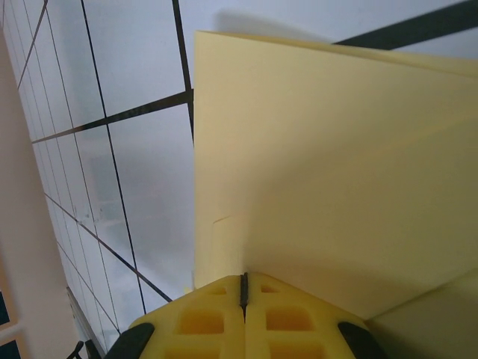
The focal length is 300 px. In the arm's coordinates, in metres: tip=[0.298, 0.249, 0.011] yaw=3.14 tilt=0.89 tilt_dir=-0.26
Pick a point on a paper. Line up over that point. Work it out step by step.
Paper: at (336, 172)
Going straight down, the gripper lands at: (253, 287)
Offset right in the picture ≈ 0.028 m
Offset up in the picture ≈ 0.043 m
Picture right, in the arm's axes = (cos(yaw), sin(yaw)) = (cos(3.14), sin(3.14)) = (-1.000, 0.002)
Picture up, in the arm's axes = (-sin(yaw), cos(yaw)) = (-0.002, -1.000)
Move = offset right * picture right + offset up * picture up = 0.028 * (-1.000, 0.002) + 0.043 * (-0.002, -1.000) = (-0.028, -0.043) m
New position = tip + move = (0.298, 0.249) + (-0.028, -0.043) = (0.270, 0.206) m
Distance to move = sqrt((-0.028)^2 + (-0.043)^2) = 0.051 m
Lined up before moving (within 0.02 m)? 0.051 >= 0.02, so no
